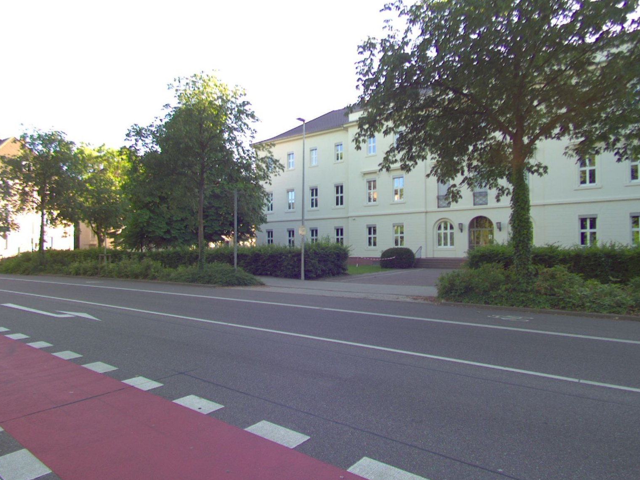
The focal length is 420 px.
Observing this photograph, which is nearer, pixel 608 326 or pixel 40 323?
pixel 40 323

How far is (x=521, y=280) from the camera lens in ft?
39.9

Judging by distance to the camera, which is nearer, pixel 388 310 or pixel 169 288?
pixel 388 310

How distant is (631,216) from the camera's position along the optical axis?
89.2ft

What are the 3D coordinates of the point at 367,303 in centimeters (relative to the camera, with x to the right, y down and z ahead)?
(139, 184, 1257)

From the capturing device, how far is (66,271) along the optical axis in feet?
86.5

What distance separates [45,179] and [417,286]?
87.6ft

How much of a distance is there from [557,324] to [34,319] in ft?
36.2

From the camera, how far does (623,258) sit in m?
15.2

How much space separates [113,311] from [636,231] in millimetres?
29975

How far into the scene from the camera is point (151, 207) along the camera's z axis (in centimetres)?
3243

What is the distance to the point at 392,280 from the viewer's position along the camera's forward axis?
901 inches

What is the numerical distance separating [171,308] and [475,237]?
97.2 feet

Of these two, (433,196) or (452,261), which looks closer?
(452,261)

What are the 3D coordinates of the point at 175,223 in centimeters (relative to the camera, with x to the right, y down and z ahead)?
(-1142, -125, 3232)

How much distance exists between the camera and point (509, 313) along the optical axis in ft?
35.4

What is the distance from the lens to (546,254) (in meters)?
16.6

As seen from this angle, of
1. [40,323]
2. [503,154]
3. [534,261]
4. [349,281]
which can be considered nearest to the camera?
[40,323]

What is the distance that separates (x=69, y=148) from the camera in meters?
28.4

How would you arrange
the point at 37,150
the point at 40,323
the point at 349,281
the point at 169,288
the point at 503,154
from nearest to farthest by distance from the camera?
the point at 40,323, the point at 503,154, the point at 169,288, the point at 349,281, the point at 37,150

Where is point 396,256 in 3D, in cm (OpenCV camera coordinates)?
(546, 116, 3081)

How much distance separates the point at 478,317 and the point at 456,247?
81.8 feet

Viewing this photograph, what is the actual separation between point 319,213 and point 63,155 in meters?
22.8
